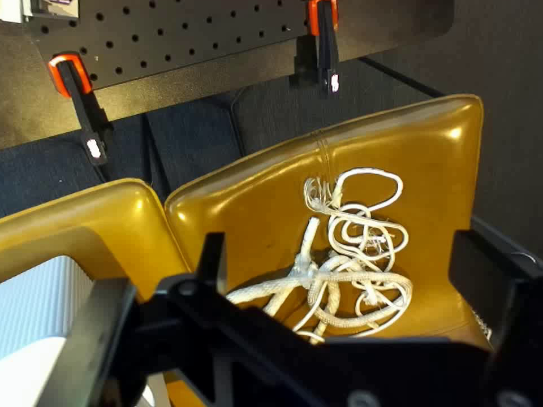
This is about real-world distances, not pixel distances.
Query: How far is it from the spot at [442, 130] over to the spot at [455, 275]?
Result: 0.474 m.
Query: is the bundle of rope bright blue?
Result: no, it's white / off-white
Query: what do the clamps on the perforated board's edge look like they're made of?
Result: plastic, by the look of it
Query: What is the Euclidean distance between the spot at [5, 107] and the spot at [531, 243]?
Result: 2.053 m.
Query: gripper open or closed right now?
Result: The gripper is open, with its black fingers spread wide apart.
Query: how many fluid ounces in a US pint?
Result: There are 16 US fluid ounces in a US pint.
